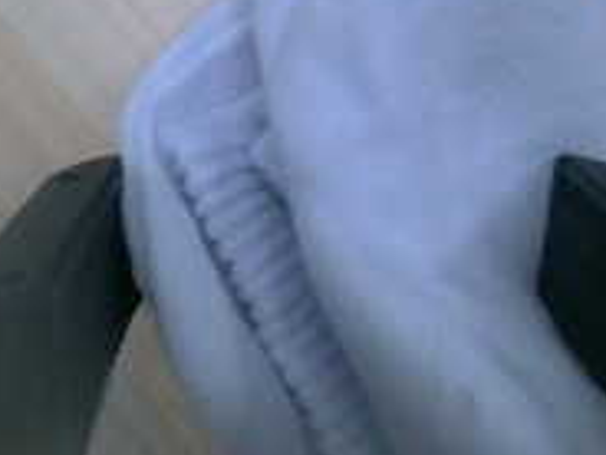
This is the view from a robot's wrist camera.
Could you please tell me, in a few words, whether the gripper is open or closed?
It is open
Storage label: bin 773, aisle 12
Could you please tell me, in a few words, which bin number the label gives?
Bin 773
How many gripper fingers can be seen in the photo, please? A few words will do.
Two gripper fingers
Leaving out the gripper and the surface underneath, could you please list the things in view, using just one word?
Cloth
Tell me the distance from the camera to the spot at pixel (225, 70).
10.0 centimeters
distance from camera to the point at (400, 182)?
9.2 centimeters
